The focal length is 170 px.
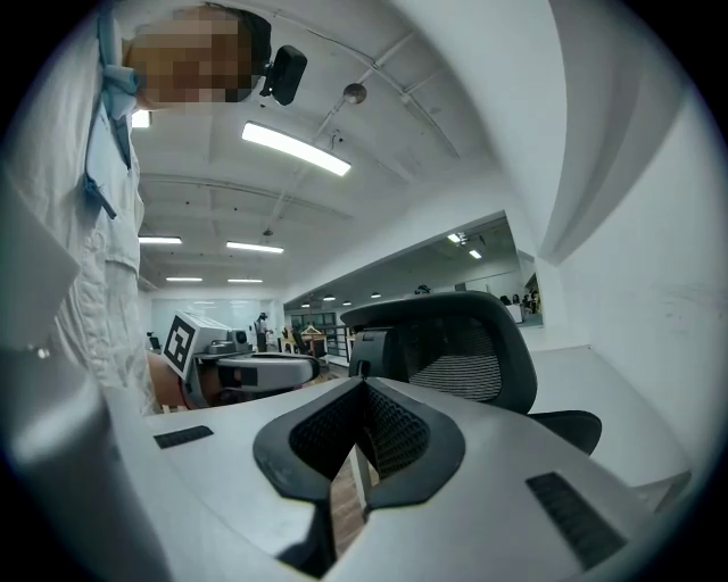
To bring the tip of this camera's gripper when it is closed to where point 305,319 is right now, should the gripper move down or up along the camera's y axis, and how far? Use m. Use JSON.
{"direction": "down", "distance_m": 0.803}

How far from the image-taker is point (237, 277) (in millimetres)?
5495

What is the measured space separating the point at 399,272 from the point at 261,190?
4.50 m

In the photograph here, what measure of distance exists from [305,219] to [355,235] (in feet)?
4.28

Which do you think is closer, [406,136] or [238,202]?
[406,136]

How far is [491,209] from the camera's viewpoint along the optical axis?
1612 mm

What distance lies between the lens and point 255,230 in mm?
3807

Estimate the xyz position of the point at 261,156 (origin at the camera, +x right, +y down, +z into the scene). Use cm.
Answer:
(-139.6, -186.9, 174.7)

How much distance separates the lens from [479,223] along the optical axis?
184.8 centimetres

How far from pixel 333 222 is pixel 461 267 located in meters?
4.21

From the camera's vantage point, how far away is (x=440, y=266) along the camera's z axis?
5350 mm

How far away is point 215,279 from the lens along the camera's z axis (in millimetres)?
5132

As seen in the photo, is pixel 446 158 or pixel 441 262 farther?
pixel 441 262

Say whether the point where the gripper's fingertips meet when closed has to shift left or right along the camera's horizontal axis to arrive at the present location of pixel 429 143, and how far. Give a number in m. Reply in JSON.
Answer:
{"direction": "right", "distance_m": 0.873}

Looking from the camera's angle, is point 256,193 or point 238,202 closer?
point 256,193

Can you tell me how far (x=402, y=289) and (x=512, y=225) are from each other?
4.10m

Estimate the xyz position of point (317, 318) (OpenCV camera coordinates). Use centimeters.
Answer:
(-144.8, 79.3, 526.5)

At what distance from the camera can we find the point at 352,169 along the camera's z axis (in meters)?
2.25

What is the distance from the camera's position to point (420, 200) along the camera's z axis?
7.730ft

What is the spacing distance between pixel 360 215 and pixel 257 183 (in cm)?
200.9

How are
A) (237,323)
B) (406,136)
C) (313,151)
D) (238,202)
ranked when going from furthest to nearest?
(237,323) → (238,202) → (406,136) → (313,151)

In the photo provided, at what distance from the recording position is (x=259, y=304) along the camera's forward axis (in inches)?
220.47

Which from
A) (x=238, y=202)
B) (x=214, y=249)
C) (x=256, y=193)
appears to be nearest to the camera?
(x=256, y=193)

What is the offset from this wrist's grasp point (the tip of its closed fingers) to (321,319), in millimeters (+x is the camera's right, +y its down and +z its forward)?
(-1336, 778, 5177)

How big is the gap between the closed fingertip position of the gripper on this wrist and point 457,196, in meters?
2.58

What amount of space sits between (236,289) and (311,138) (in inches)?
228.55

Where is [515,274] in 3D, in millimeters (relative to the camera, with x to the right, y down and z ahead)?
(4581, -581, 4162)
